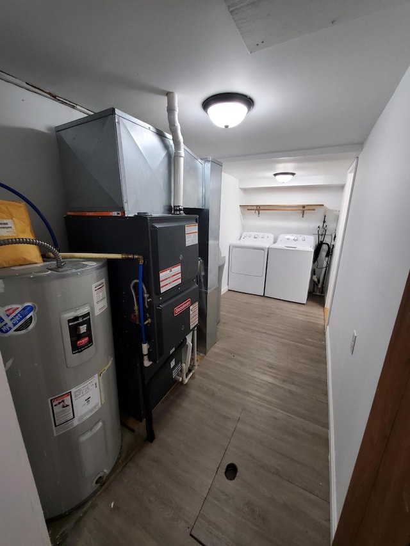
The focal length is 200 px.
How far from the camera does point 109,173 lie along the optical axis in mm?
1137

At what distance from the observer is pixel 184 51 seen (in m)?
0.95

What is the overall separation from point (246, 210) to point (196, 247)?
3.37 meters

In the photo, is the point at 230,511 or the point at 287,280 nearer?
the point at 230,511

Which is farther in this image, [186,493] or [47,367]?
[186,493]

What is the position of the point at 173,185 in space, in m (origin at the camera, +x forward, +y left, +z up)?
(1.51, 0.23, 0.64)

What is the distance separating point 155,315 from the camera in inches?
49.1

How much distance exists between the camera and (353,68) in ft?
3.41

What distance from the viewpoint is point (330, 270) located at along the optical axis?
139 inches

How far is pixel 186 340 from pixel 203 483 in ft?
2.92

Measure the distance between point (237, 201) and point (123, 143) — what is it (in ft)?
11.2

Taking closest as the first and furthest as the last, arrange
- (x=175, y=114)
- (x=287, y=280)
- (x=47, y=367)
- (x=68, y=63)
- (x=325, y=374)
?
(x=47, y=367)
(x=68, y=63)
(x=175, y=114)
(x=325, y=374)
(x=287, y=280)

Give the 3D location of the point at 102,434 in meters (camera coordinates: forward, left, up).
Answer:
(1.13, 0.56, -0.89)

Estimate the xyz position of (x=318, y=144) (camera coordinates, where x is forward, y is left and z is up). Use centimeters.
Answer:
(214, -119, 135)

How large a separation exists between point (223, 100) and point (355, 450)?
2.00m

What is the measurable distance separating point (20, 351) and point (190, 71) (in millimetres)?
1539

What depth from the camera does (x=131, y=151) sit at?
1.16 metres

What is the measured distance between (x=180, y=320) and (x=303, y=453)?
120cm

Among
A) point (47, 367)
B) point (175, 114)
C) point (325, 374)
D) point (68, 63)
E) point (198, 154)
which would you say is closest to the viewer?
point (47, 367)

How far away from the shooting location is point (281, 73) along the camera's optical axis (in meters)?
1.09

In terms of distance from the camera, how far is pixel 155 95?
4.40 feet

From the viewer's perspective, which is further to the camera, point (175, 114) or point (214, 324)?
point (214, 324)

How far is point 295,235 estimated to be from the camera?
13.4 feet
